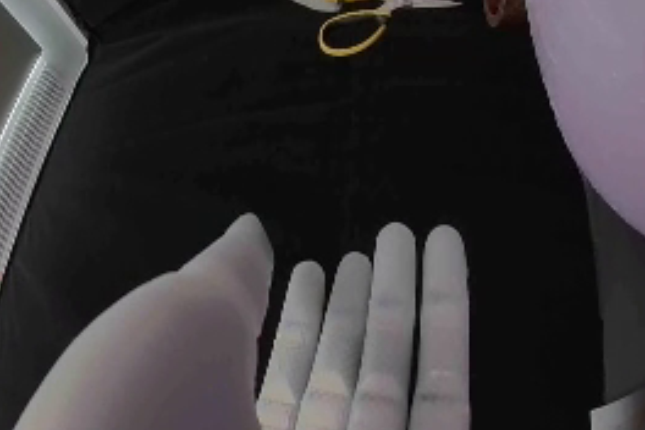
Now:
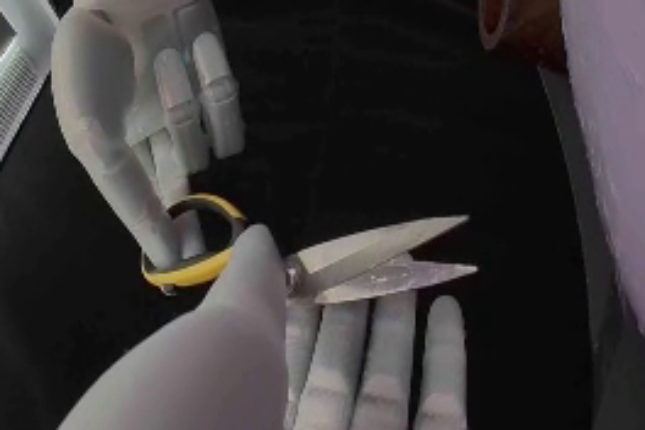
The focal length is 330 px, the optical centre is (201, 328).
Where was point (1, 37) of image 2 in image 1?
[28, 54]
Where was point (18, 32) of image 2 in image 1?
[44, 48]
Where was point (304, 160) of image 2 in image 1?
[337, 134]
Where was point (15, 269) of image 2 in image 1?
[68, 268]
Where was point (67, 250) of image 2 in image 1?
[120, 243]
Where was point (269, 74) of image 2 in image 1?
[296, 60]
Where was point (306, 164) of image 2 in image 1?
[340, 138]
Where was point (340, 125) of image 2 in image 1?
[366, 100]
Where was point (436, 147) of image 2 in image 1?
[454, 110]
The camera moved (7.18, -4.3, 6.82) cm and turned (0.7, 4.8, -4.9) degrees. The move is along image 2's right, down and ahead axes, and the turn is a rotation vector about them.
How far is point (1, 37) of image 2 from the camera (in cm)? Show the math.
In image 1: (28, 54)
Lens distortion: too large to triangulate
Depth ~ 107.6 cm
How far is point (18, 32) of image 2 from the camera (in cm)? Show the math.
In image 1: (44, 48)
Lens distortion: too large to triangulate
Depth ~ 112.0 cm
